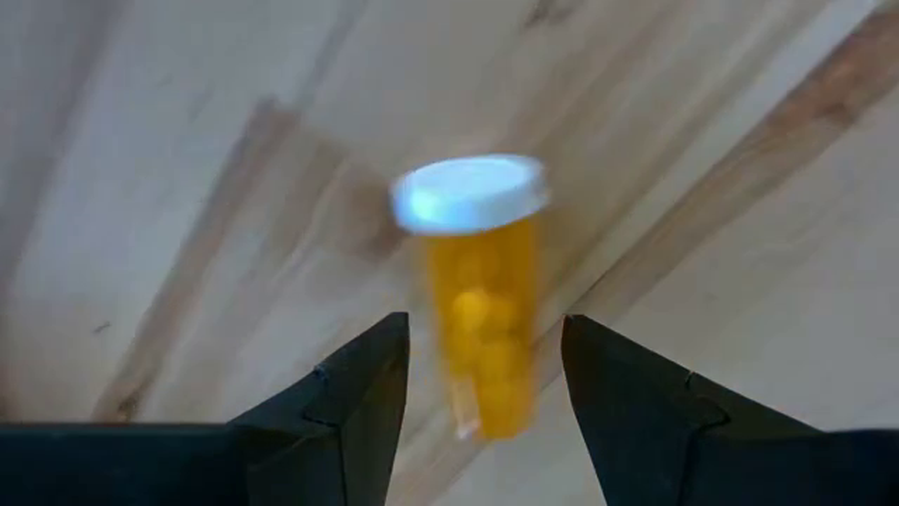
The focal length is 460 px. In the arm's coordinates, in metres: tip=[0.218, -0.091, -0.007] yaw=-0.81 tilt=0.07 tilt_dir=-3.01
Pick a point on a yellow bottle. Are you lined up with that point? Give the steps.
Yellow bottle: pixel (469, 201)
Going straight down, the gripper lands at: (494, 336)
Offset right in the image ~ -0.006 m
Offset up in the image ~ 0.035 m
Image right, in the arm's axes = (cos(yaw), sin(yaw)) = (cos(-0.81), sin(-0.81)) = (0.689, -0.724)
Image up, in the arm's axes = (-sin(yaw), cos(yaw)) = (0.724, 0.689)
Move = offset right * image right + offset up * image up = -0.006 * (0.689, -0.724) + 0.035 * (0.724, 0.689) = (0.021, 0.028) m
Target = tip + move = (0.218, -0.091) + (0.021, 0.028) = (0.239, -0.063) m
Distance to move = sqrt(0.021**2 + 0.028**2) = 0.035 m
Lined up (within 0.02 m)? 0.035 >= 0.02, so no
